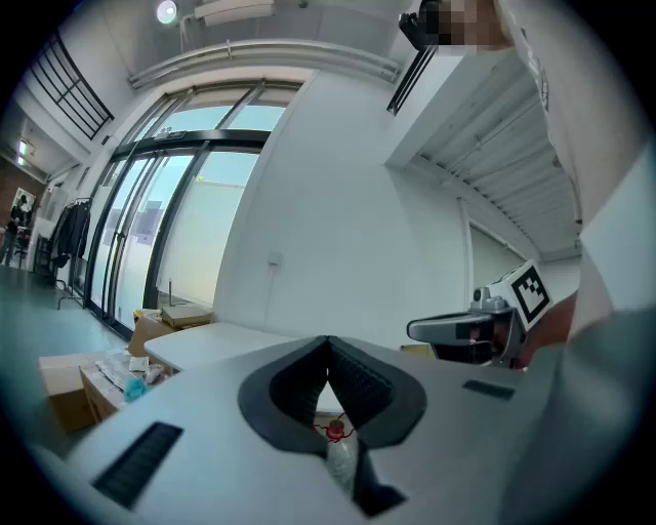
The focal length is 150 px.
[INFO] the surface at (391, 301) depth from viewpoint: 3.7 feet.
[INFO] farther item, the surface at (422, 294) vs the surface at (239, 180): The surface at (239, 180).
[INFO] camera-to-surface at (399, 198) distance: 4.2 feet.
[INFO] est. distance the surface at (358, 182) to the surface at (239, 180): 4.1 feet.
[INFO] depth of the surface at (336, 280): 3.5 feet.
